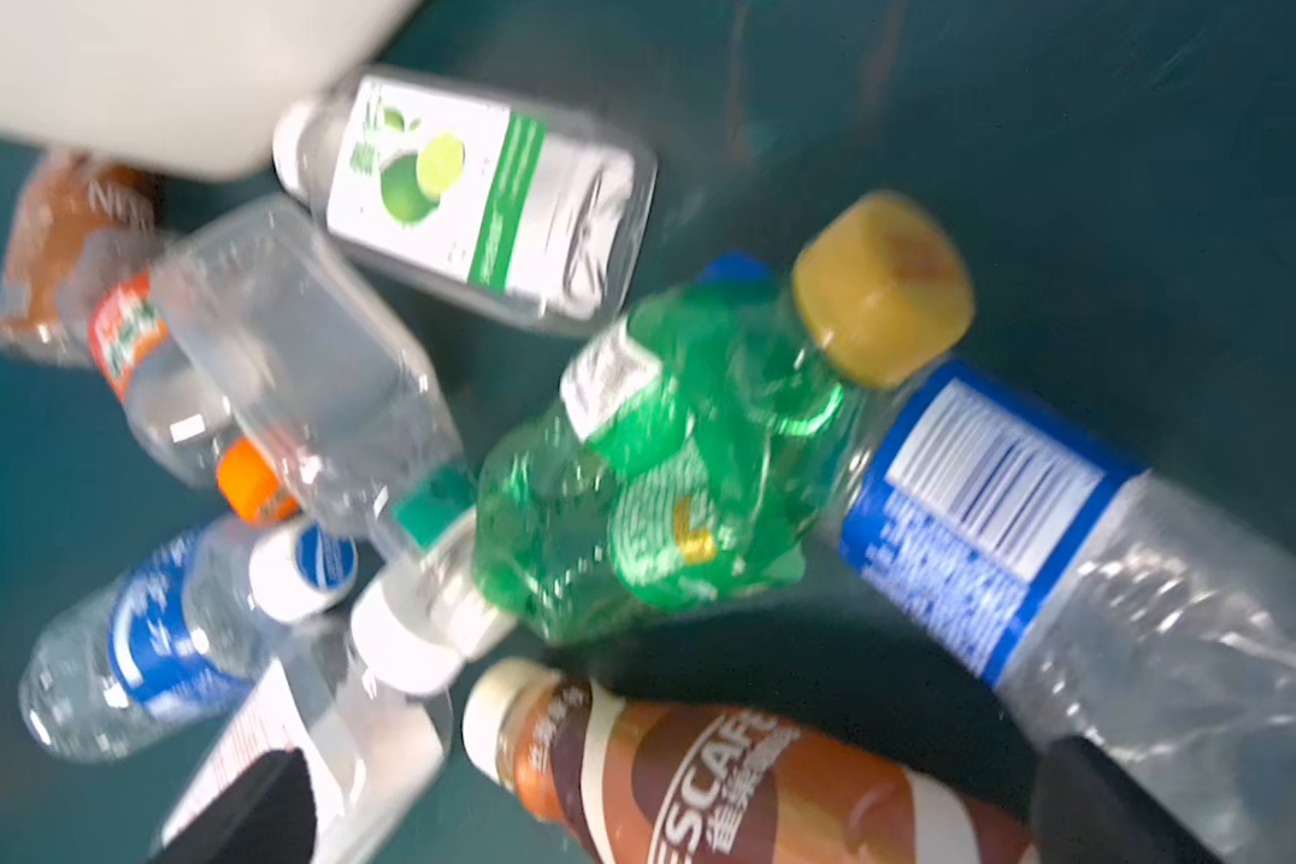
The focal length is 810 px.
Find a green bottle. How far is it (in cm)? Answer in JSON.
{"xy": [651, 499], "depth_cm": 18.8}
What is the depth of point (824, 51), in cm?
24.9
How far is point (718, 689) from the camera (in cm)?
24.2
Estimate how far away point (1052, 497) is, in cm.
15.5
